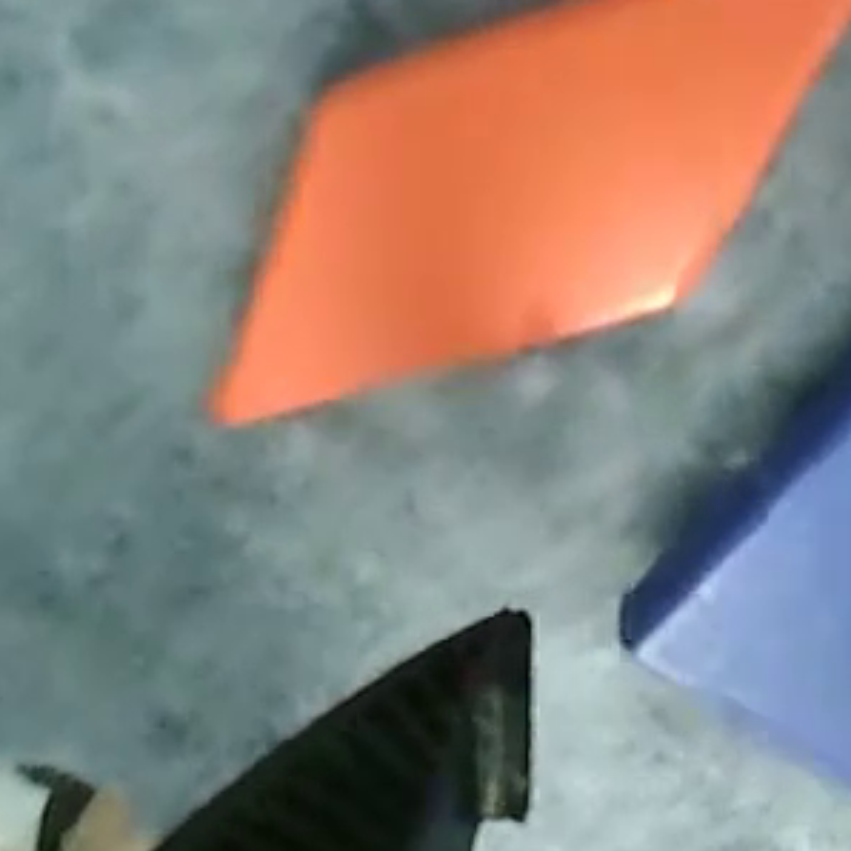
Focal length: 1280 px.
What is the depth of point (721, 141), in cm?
9.9
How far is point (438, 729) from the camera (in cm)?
10.5
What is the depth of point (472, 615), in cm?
13.9
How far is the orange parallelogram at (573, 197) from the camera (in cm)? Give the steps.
True size ≈ 2.6 cm
Opposite edges: (510, 21), (618, 322)
Apparent size = √((618 - 510)² + (322 - 21)²) = 320 px
Distance from the camera = focal length × true size / apparent size = 1280 × 2.6 / 320 = 10.4 cm
